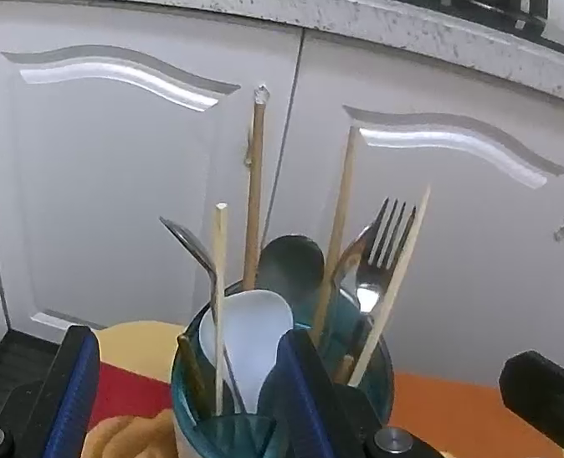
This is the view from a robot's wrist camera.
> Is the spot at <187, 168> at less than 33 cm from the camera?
No.
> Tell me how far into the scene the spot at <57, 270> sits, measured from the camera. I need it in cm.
About 80.9 cm.
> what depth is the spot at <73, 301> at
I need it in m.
About 0.850 m.
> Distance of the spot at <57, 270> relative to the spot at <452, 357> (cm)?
About 68.3 cm.
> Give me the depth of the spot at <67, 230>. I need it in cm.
About 75.7 cm.
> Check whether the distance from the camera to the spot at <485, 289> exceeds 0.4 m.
Yes.
